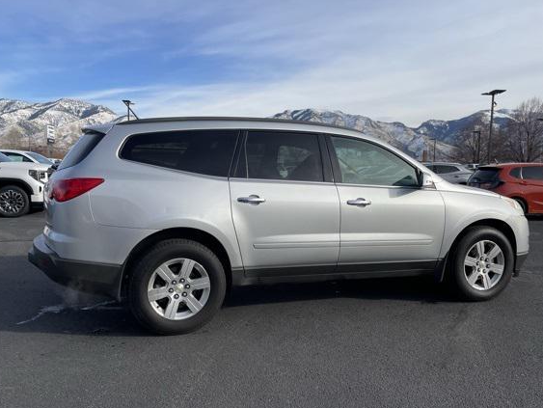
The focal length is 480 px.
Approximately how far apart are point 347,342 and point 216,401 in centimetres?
131

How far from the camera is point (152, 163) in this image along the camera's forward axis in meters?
3.94

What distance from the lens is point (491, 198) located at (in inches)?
194

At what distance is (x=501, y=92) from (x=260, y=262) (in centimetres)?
3895

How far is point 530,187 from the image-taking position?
11.8 meters

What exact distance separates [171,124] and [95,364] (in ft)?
6.57

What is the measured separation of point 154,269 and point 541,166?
11380 millimetres

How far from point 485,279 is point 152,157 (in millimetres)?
3435

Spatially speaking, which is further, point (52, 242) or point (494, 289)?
point (494, 289)

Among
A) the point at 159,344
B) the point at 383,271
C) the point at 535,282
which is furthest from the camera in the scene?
the point at 535,282

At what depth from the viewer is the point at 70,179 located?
378 cm

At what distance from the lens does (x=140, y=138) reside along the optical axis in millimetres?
3993

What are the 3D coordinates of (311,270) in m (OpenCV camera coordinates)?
(0.35, 0.59, 4.29)

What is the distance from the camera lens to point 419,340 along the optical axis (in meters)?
3.84

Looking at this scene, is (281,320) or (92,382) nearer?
(92,382)

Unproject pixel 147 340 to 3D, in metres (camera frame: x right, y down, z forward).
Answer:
(-0.99, 1.09, 3.82)

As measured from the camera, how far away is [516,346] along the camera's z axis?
12.3 feet

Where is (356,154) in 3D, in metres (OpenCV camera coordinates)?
(0.80, -0.46, 4.56)

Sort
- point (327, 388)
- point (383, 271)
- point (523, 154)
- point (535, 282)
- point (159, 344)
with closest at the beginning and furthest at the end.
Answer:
point (327, 388) → point (159, 344) → point (383, 271) → point (535, 282) → point (523, 154)

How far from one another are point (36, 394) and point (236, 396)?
124 cm

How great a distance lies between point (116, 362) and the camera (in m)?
3.41

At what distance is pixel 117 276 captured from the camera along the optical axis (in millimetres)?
3759

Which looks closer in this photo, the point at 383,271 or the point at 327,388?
the point at 327,388
